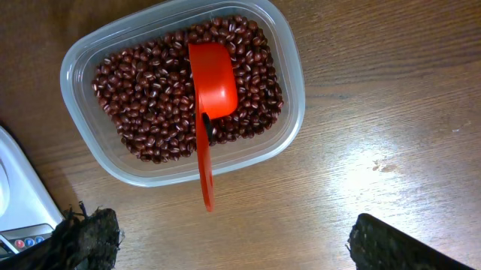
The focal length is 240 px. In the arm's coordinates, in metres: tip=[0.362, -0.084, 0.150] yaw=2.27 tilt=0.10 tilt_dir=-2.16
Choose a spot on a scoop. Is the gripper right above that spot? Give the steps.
Scoop: pixel (211, 66)
Going straight down, the gripper lands at: (243, 134)
Error right in the picture ~ -0.022 m
Error up in the picture ~ 0.053 m
Picture right, in the arm's axes = (cos(yaw), sin(yaw)) = (cos(2.27), sin(2.27)) = (-0.644, 0.765)
Picture up, in the arm's axes = (-sin(yaw), cos(yaw)) = (-0.765, -0.644)
Move = error right * picture right + error up * picture up = -0.022 * (-0.644, 0.765) + 0.053 * (-0.765, -0.644) = (-0.026, -0.051) m
New position = tip + move = (0.362, -0.084) + (-0.026, -0.051) = (0.336, -0.135) m
Length of the move = sqrt((-0.026)**2 + (-0.051)**2) = 0.057 m
Lined up (within 0.02 m)? 0.057 >= 0.02, so no
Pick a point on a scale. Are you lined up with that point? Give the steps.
Scale: pixel (31, 214)
Going straight down, the gripper lands at: (243, 134)
Error right in the picture ~ -0.238 m
Error up in the picture ~ -0.111 m
Picture right, in the arm's axes = (cos(yaw), sin(yaw)) = (cos(2.27), sin(2.27)) = (-0.644, 0.765)
Picture up, in the arm's axes = (-sin(yaw), cos(yaw)) = (-0.765, -0.644)
Move = error right * picture right + error up * picture up = -0.238 * (-0.644, 0.765) + (-0.111) * (-0.765, -0.644) = (0.238, -0.111) m
New position = tip + move = (0.362, -0.084) + (0.238, -0.111) = (0.600, -0.195) m
Length of the move = sqrt(0.238**2 + (-0.111)**2) = 0.263 m
Lined up (within 0.02 m)? 0.263 >= 0.02, so no
